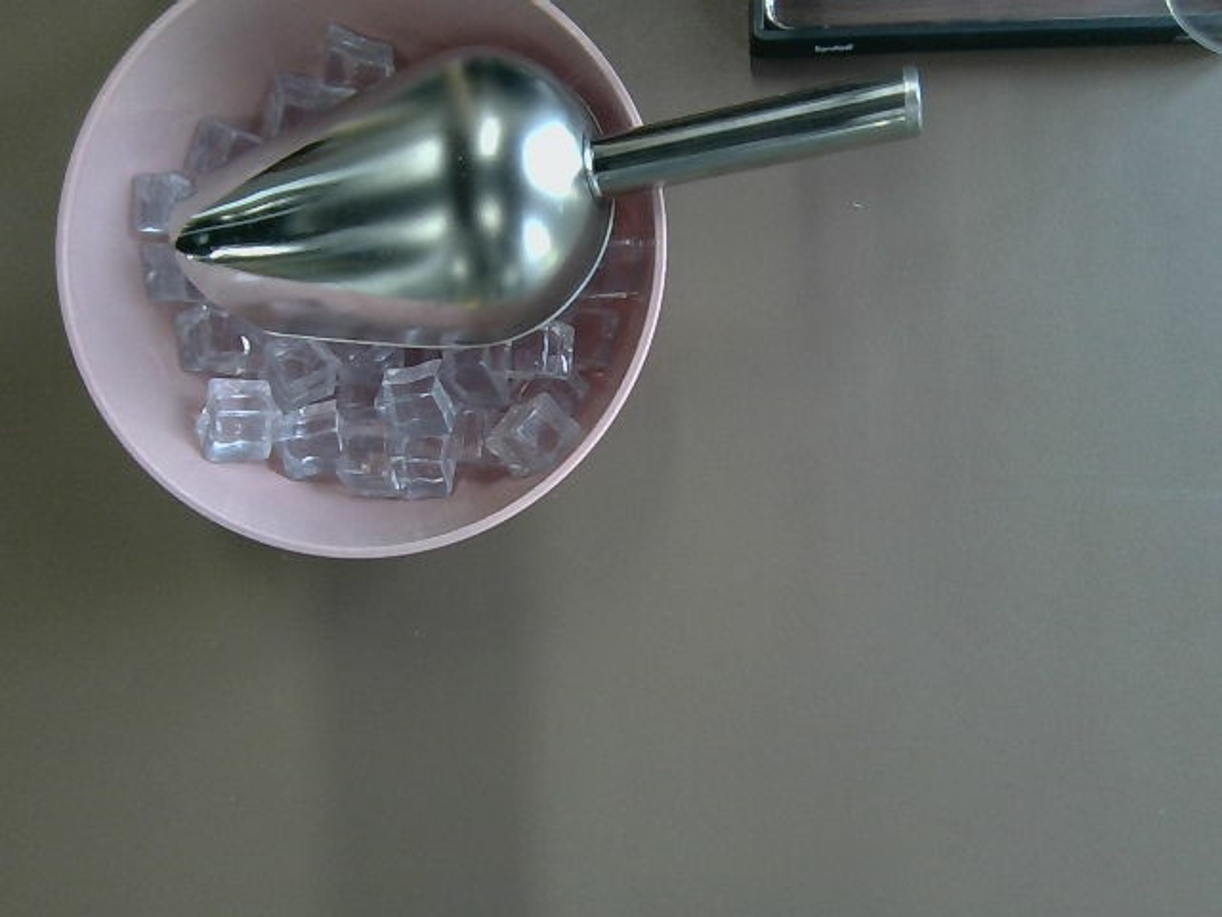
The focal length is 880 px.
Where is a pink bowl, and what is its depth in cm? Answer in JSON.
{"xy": [205, 62], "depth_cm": 30.7}
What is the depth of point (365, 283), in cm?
28.5
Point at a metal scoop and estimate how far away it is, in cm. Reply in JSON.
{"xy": [434, 214], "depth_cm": 27.1}
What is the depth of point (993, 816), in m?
0.372
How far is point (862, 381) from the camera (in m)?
0.374
